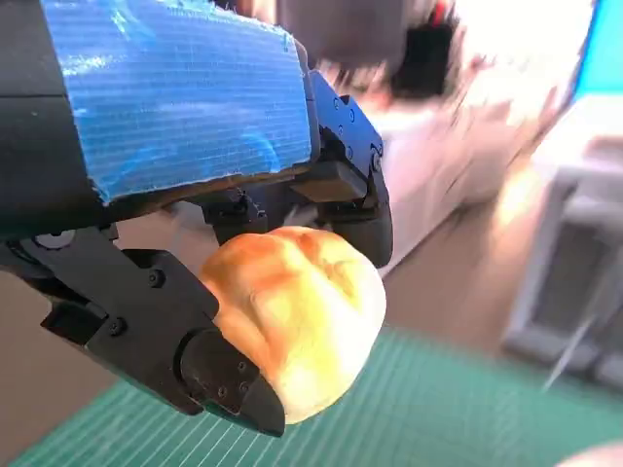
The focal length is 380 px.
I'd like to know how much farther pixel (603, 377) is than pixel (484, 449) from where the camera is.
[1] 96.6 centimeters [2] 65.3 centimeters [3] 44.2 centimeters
1
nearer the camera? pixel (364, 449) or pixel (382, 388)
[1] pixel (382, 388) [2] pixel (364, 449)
2
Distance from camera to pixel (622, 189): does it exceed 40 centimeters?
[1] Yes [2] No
1
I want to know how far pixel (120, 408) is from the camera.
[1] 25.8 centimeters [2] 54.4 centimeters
1
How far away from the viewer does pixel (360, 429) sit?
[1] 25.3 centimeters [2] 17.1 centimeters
1
